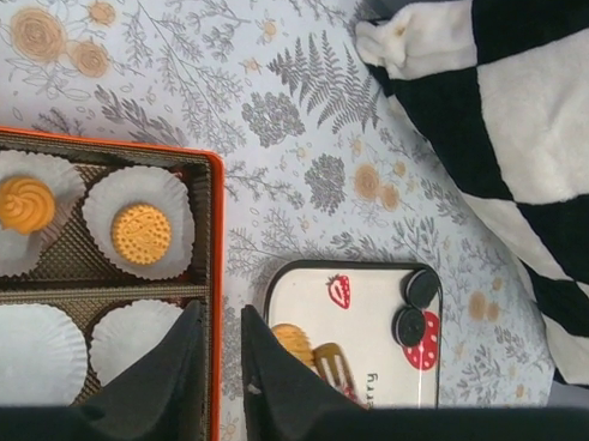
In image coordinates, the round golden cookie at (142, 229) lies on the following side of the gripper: left.
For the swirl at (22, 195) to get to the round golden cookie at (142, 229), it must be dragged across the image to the right.
